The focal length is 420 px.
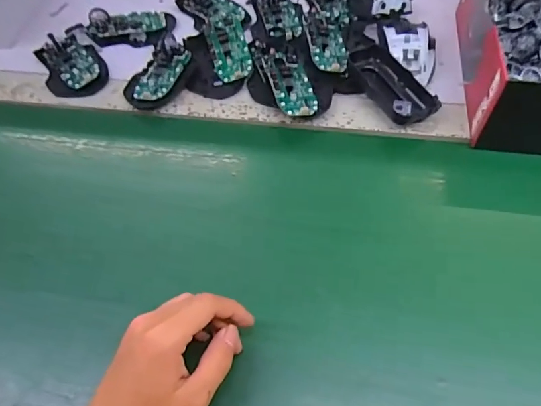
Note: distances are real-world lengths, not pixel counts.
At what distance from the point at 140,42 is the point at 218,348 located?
1.448ft

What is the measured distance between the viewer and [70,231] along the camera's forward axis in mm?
594

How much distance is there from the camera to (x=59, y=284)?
1.883ft

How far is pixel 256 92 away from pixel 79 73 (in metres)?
0.221

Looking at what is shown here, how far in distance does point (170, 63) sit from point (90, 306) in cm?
37.5

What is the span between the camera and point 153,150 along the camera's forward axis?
45.8 cm

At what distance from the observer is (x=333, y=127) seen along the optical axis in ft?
1.526

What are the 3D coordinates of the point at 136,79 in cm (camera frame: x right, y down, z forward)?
(-16.4, -15.1, 51.4)

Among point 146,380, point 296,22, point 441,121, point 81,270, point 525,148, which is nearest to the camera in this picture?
point 146,380

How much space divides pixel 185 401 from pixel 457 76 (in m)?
0.452

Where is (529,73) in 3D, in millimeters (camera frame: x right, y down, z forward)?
(256, -127, 417)

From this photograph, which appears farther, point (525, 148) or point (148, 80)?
point (148, 80)

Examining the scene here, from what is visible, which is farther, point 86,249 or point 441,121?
point 86,249

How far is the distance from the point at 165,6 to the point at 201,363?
52.2 cm

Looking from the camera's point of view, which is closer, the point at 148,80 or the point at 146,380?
the point at 146,380

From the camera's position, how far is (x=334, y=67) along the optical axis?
48.0 cm

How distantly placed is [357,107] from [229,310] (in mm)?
283

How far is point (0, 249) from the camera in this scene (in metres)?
0.545

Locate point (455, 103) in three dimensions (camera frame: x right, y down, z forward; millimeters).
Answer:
(208, -111, 474)

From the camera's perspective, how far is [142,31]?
0.560 metres

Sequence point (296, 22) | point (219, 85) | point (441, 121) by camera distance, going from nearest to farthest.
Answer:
point (441, 121) → point (219, 85) → point (296, 22)

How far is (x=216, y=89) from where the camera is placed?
508 millimetres

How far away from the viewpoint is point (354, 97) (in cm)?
48.1
